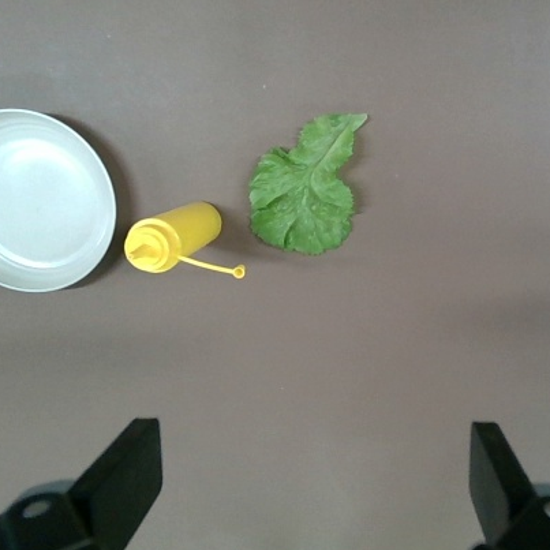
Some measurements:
1. how much to nudge the hand left or right for the yellow squeeze bottle
(Unit: m)
left: 0.146 m
2. Quick one: in the hand's frame, is the yellow squeeze bottle up or down from the tool line, and how far? (Unit: m)
up: 0.029 m
